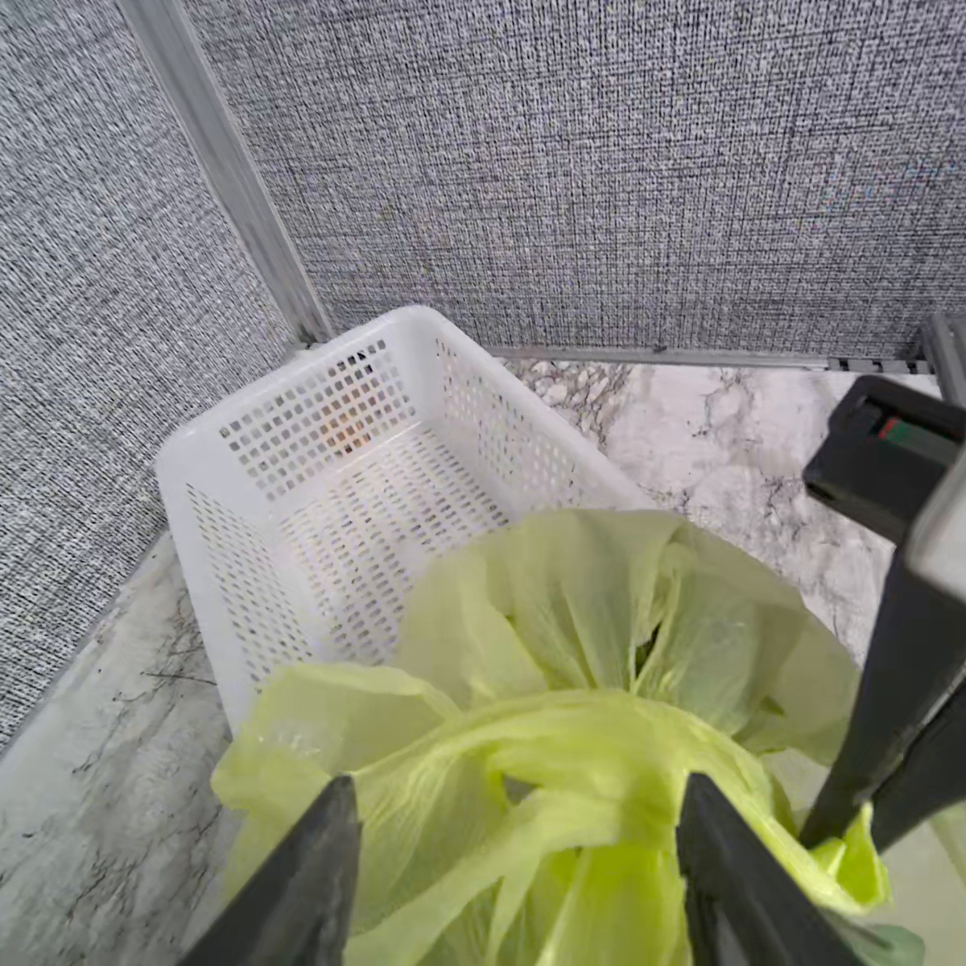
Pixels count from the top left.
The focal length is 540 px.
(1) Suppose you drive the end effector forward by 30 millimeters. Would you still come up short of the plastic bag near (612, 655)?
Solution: yes
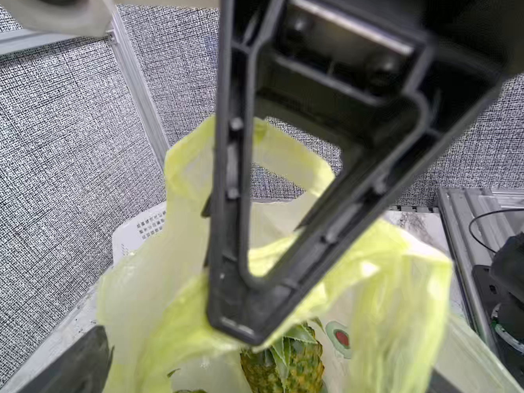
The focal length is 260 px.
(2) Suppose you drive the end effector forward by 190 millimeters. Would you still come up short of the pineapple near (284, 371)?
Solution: no
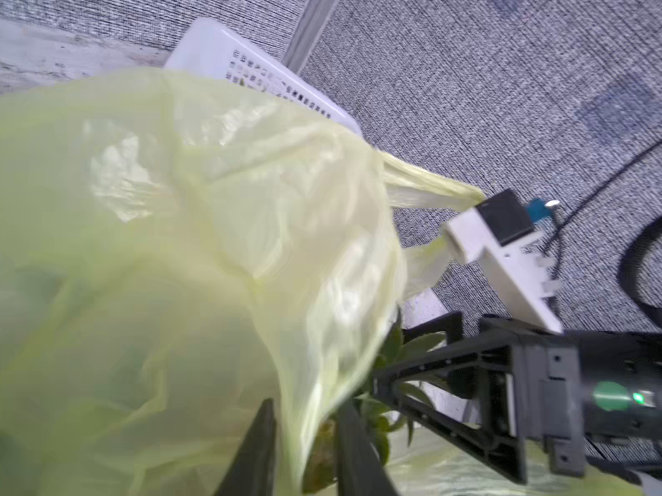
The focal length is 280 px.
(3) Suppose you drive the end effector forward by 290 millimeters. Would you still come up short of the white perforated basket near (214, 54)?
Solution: yes
